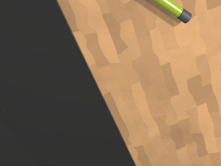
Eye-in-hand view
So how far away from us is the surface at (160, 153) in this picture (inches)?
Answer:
21.8 inches.
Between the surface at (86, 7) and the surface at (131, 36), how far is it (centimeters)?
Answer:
It comes to 6.9 centimeters.
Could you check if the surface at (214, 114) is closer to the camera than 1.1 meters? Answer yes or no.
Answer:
yes
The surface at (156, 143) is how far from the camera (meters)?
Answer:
That's 0.542 meters.
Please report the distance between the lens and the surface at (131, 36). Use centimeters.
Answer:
Roughly 43.5 centimeters.
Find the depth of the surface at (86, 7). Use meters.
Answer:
The surface at (86, 7) sits about 0.414 meters away.
